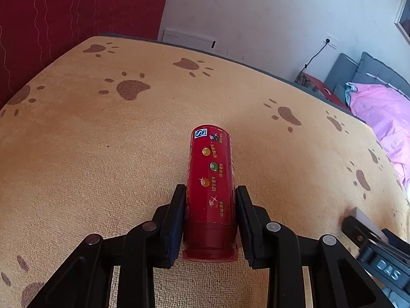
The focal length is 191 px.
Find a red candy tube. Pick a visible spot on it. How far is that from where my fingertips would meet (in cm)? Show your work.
Where the fingertips would meet: pixel (209, 190), depth ≈ 13.1 cm
Red candy tube: pixel (210, 194), depth ≈ 10.1 cm
Ahead = object depth - fingertip depth = 10.1 - 13.1 = -3.0 cm
Right of the fingertips ≈ 0.1 cm
Down from the fingertips ≈ -0.6 cm
Total distance = sqrt(ahead^2 + right^2 + down^2) = sqrt((-3.0)^2 + 0.1^2 + (-0.6)^2) = 3.1 cm
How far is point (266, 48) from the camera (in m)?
1.39
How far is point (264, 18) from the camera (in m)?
1.22
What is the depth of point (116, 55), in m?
0.25
